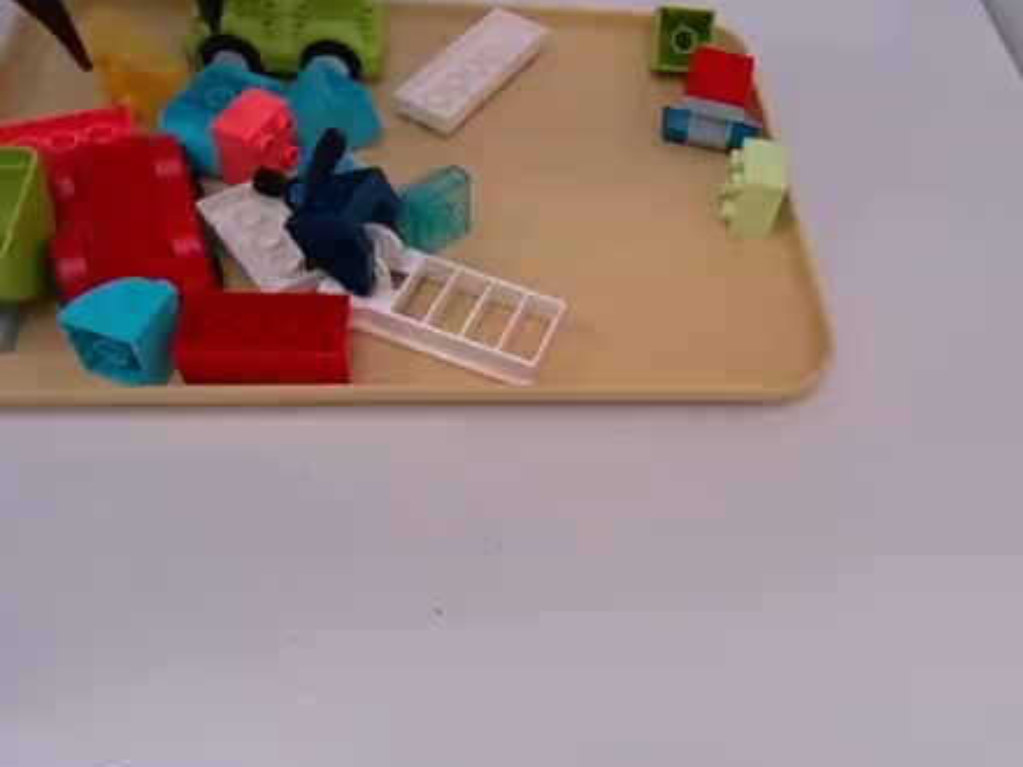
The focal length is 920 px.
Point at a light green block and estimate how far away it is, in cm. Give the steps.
Position in the image: (754, 189)
Opposite edges: (754, 138), (754, 235)
Apparent size = 235 − 138 = 97 px
Real size ≈ 4.4 cm
Depth = focal length × real size / apparent size = 920 × 4.4 / 97 = 41.7 cm
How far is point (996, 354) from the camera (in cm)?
42.1
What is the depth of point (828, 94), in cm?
51.3
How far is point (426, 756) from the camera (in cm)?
29.7
